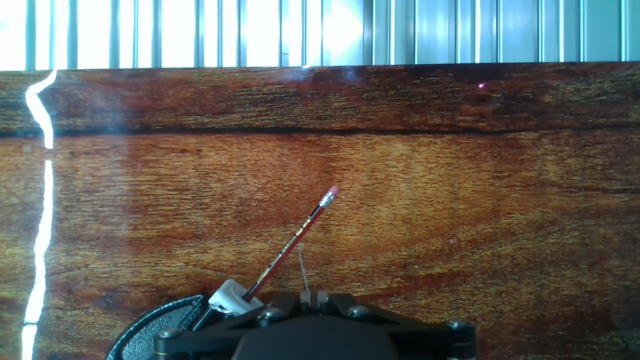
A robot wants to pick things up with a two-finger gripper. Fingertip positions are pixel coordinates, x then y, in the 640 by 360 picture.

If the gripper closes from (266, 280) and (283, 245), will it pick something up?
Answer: No

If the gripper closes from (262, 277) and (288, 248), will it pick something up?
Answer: No

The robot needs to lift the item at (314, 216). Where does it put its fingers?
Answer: [[272, 238], [295, 264]]

